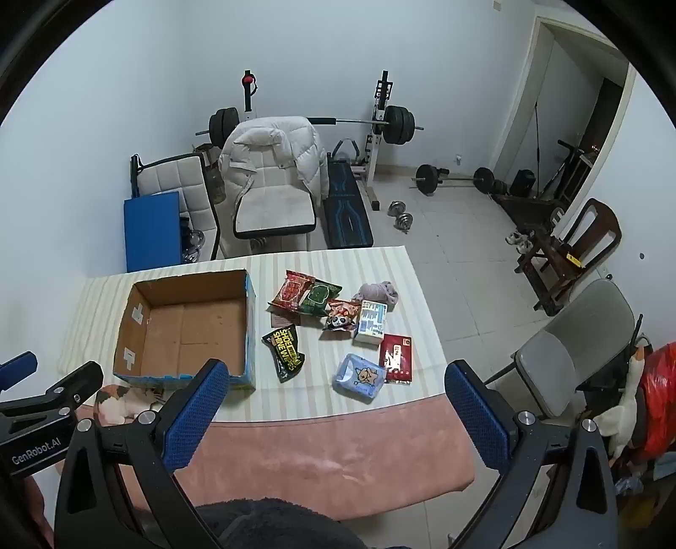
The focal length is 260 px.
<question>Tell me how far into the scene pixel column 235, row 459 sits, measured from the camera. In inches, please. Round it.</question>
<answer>I'd say 16 inches.</answer>
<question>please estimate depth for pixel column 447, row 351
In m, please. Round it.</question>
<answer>About 1.34 meters.</answer>
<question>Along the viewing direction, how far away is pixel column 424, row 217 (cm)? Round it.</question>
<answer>199 centimeters, roughly.</answer>
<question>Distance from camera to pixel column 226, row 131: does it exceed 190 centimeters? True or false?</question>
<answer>false</answer>
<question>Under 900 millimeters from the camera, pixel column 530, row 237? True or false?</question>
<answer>false</answer>
